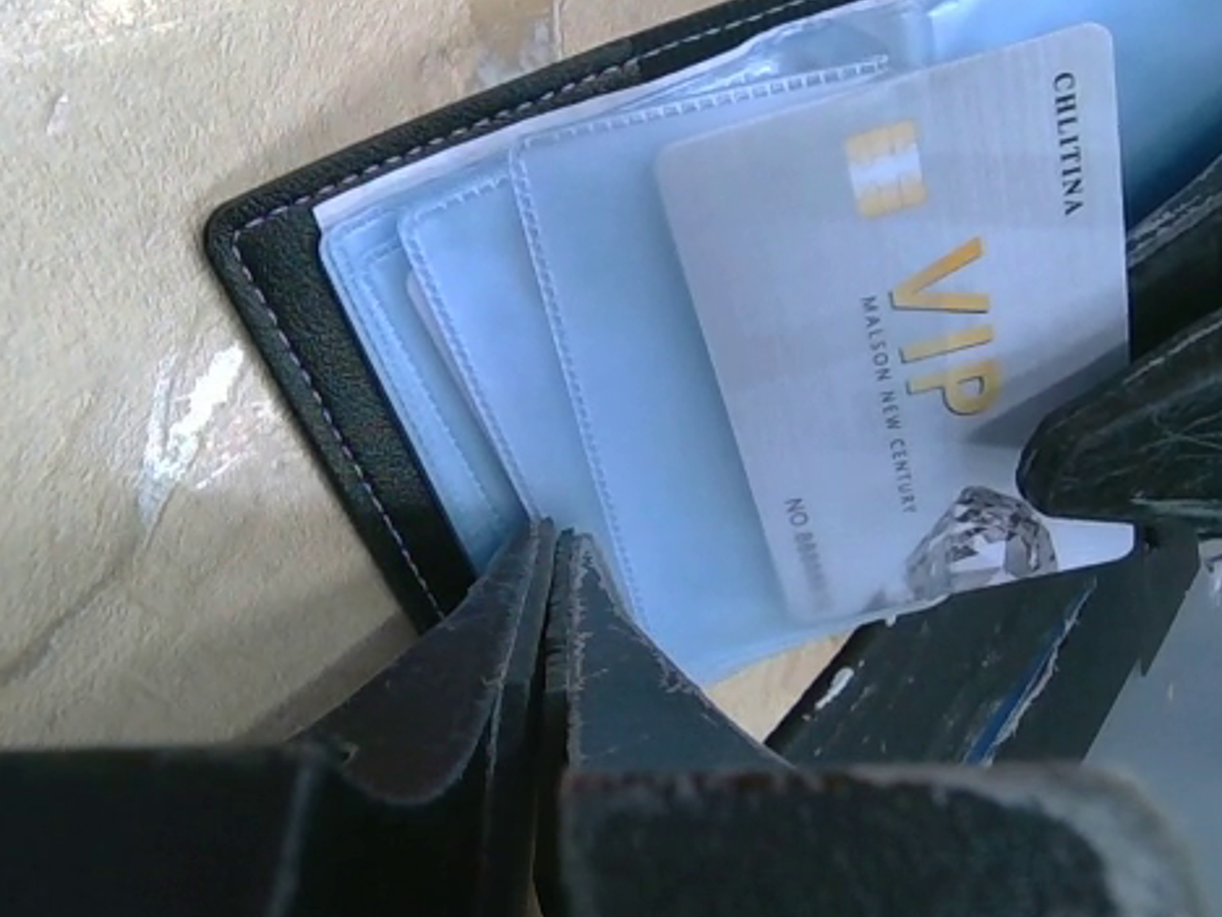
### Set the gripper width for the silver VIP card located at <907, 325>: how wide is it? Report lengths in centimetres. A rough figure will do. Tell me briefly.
I'd say 5 cm.

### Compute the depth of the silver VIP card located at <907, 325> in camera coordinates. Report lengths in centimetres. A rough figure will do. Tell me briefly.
The camera is 13 cm from the silver VIP card located at <907, 325>.

